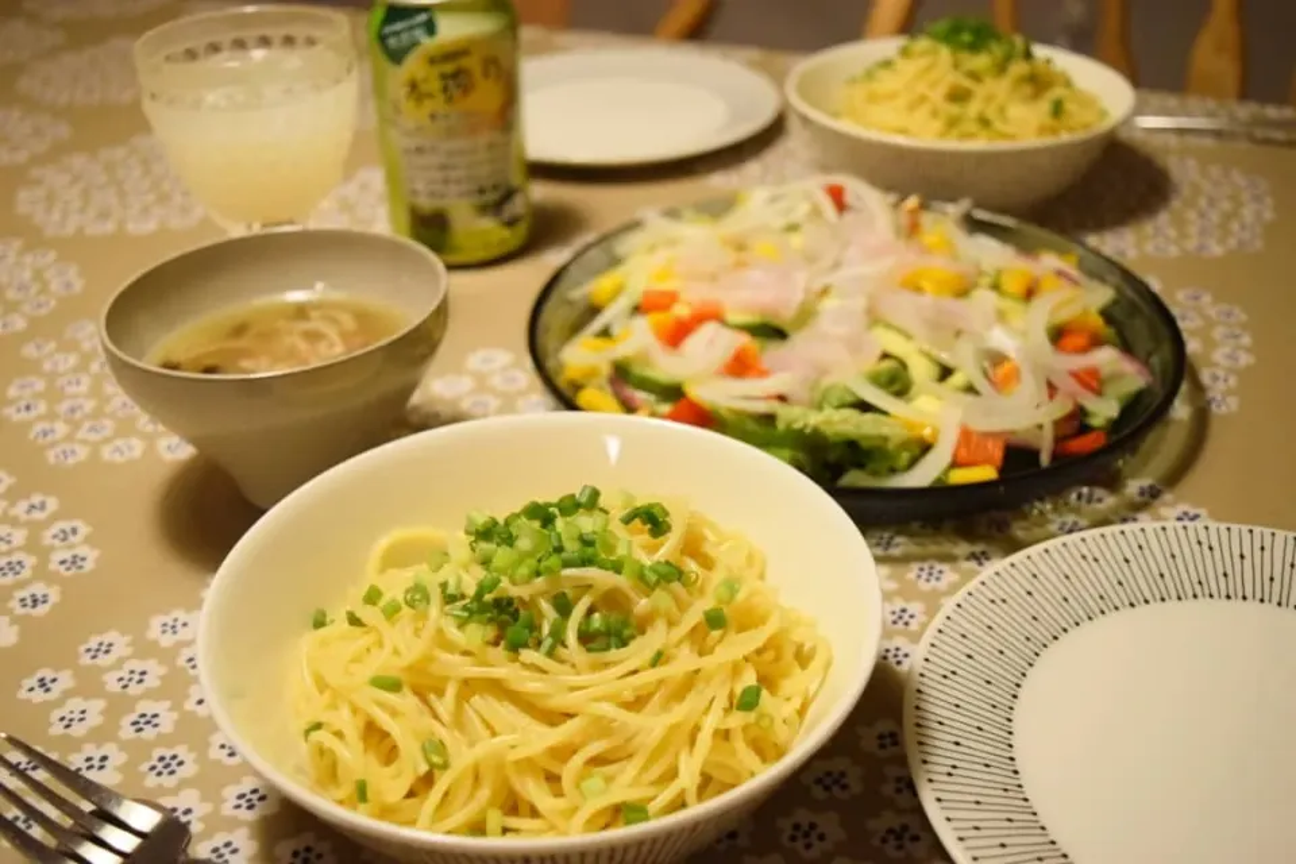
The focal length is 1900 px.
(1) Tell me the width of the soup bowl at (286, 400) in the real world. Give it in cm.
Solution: Approximately 12.6 centimetres
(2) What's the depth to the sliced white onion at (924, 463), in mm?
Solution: Approximately 721 millimetres
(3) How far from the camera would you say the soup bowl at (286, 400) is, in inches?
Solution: Approximately 26.9 inches
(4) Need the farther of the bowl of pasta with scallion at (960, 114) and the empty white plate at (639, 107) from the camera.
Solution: The empty white plate
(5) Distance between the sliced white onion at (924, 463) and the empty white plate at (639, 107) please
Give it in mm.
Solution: Approximately 434 millimetres
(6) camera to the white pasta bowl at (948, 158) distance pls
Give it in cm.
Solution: Approximately 89.9 centimetres
